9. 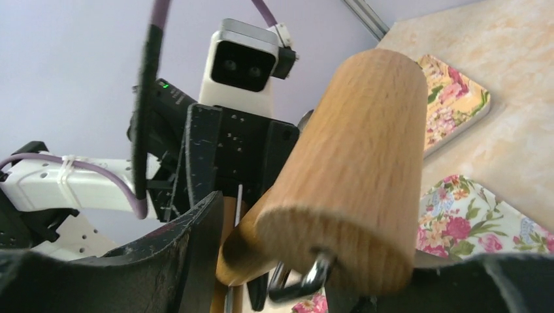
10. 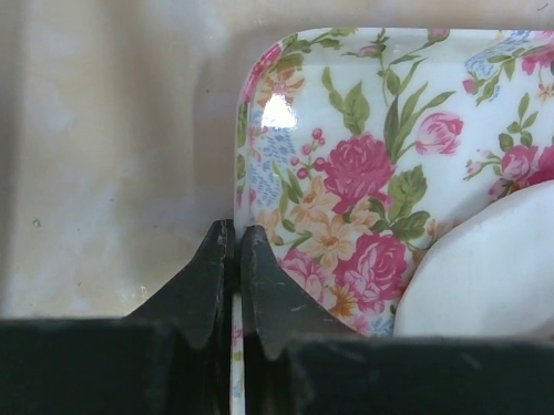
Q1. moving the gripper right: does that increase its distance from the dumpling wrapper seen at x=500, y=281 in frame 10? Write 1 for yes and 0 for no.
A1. 0

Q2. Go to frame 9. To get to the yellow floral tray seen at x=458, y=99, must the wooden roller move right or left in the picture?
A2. right

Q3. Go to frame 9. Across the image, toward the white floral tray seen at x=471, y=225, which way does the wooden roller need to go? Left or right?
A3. right

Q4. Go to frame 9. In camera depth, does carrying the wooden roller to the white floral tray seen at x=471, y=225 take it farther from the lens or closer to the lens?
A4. farther

